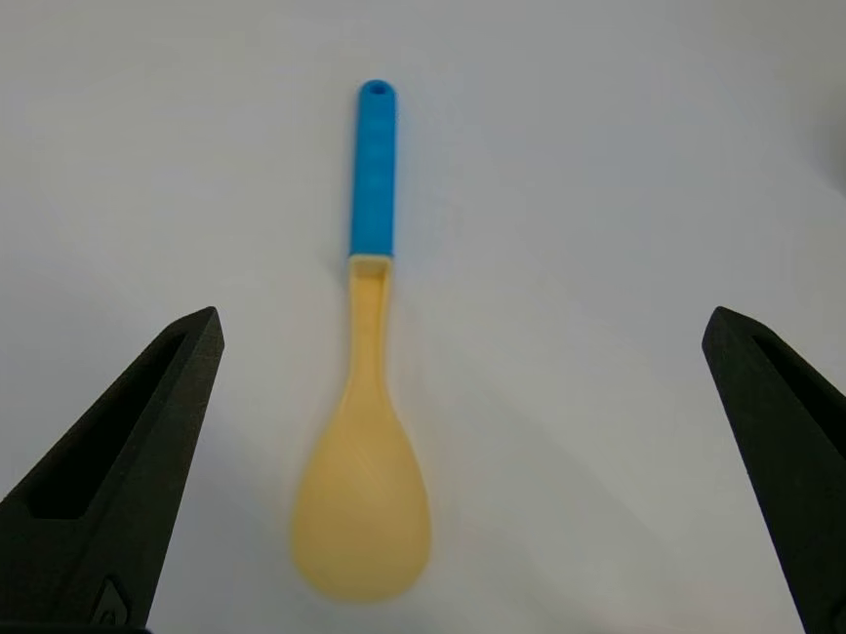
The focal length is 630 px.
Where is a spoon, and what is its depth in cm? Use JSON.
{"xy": [359, 513], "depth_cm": 23.8}
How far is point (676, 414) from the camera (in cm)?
26.2
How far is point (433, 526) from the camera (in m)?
0.241
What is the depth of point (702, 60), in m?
0.325
